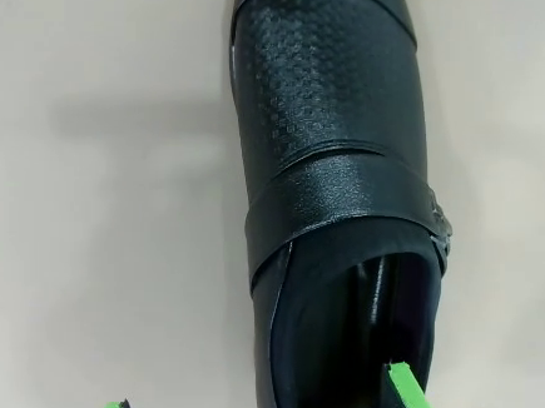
the shoe at column 338, row 165 depth: 14.8 centimetres.
far object the spot at pixel column 183, row 134 vs the spot at pixel column 462, row 298: The spot at pixel column 462, row 298.
front-most of the spot at pixel column 390, row 118, the spot at pixel column 50, row 273: The spot at pixel column 390, row 118.
the spot at pixel column 209, row 374 distance from viewpoint: 23.5 centimetres.
camera depth of the spot at pixel column 40, row 203: 19.9 centimetres.
the spot at pixel column 476, row 98 camera depth: 23.3 centimetres.
